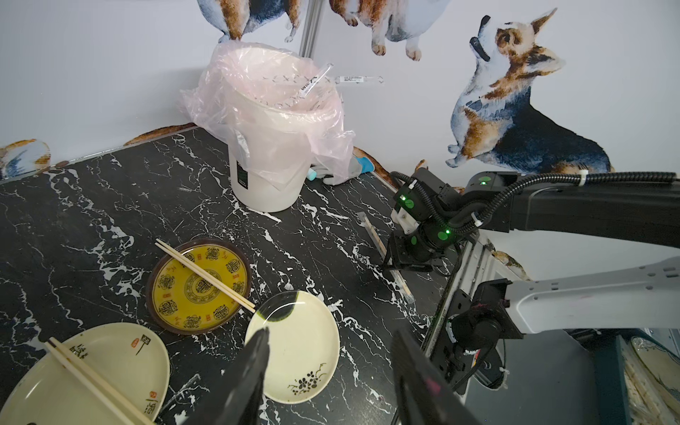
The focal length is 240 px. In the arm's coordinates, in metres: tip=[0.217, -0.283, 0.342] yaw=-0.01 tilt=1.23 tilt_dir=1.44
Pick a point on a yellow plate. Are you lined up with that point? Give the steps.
Yellow plate: at (190, 307)
Spot straight below the gripper: (255, 411)
Offset right in the picture ≈ -0.123 m
Offset up in the picture ≈ 0.115 m
Picture right, in the arm's axes = (cos(yaw), sin(yaw)) = (cos(-0.01), sin(-0.01)) = (1.000, -0.010)
Picture up, in the arm's axes = (-sin(yaw), cos(yaw)) = (0.010, 1.000)
Move = offset right × picture right + offset up × picture up = -0.123 × (1.000, -0.010) + 0.115 × (0.010, 1.000) = (-0.122, 0.116) m
New position = tip + move = (0.217, -0.283) + (-0.122, 0.116) = (0.095, -0.167) m
Distance to move = √((-0.122)² + 0.116²) = 0.168 m
Lined up (within 0.02 m)? 0.168 ≥ 0.02, so no
